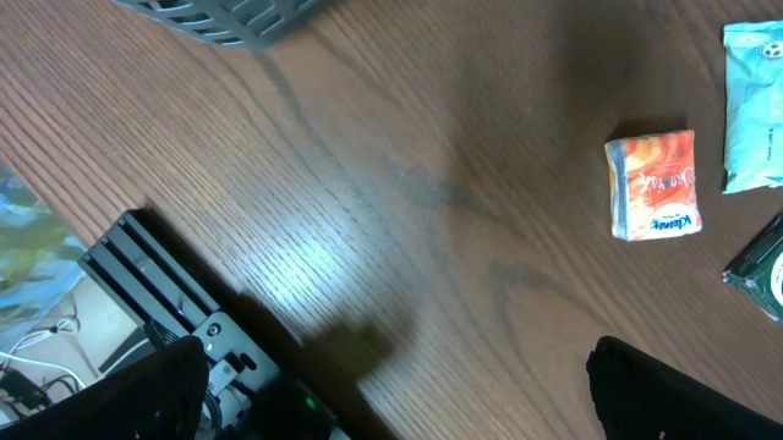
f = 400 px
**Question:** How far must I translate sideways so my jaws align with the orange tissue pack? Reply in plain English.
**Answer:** It comes to 17.5cm right.

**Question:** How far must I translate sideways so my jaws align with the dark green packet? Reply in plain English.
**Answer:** It comes to 26.3cm right.

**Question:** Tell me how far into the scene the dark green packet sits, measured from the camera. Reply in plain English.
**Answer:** It's about 28.7cm away.

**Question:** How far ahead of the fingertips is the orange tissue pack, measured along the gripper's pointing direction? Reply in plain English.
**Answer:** I'd say 19.0cm.

